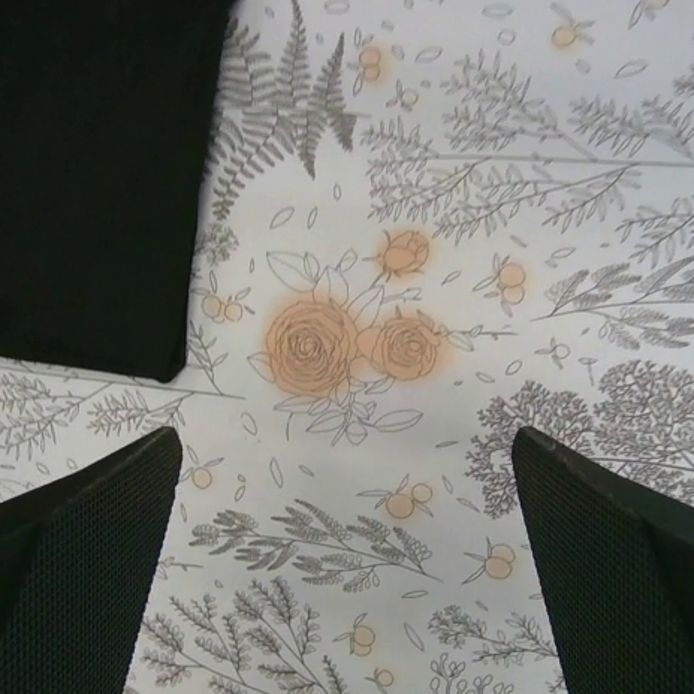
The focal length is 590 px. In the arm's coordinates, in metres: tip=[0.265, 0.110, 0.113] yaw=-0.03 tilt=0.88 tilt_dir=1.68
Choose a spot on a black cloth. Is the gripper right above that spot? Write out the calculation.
Black cloth: at (42, 126)
Going straight down, the gripper lands at: (388, 410)
Gap right in the image ≈ -0.154 m
Gap up in the image ≈ 0.126 m
Image right, in the arm's axes = (cos(yaw), sin(yaw)) = (cos(-0.03), sin(-0.03)) = (1.000, -0.030)
Image up, in the arm's axes = (-sin(yaw), cos(yaw)) = (0.030, 1.000)
Move = gap right * image right + gap up * image up = -0.154 * (1.000, -0.030) + 0.126 * (0.030, 1.000) = (-0.150, 0.131) m
Goal = tip + move = (0.265, 0.110) + (-0.150, 0.131) = (0.115, 0.241) m
Length of the move = sqrt((-0.150)^2 + 0.131^2) = 0.199 m
Lined up (within 0.02 m)? 0.199 >= 0.02, so no
